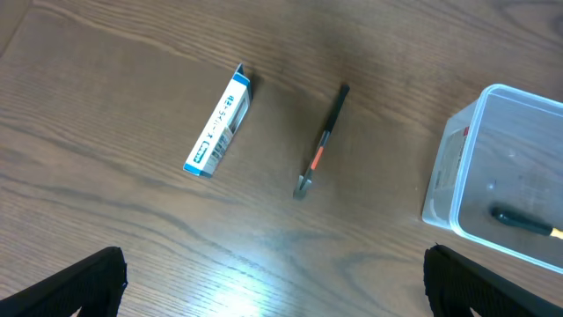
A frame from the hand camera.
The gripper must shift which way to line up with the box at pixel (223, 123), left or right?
Left.
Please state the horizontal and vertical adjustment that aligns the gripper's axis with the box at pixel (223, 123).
7.2 cm left, then 4.1 cm down.
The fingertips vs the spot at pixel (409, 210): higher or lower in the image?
Lower.
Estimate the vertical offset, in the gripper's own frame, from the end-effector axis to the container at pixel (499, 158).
11.0 cm down.
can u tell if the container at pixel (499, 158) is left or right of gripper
Right.
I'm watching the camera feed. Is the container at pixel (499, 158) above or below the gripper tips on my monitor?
Above.
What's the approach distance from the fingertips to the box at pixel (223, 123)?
About 25.7 cm.
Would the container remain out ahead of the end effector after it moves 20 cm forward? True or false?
True.
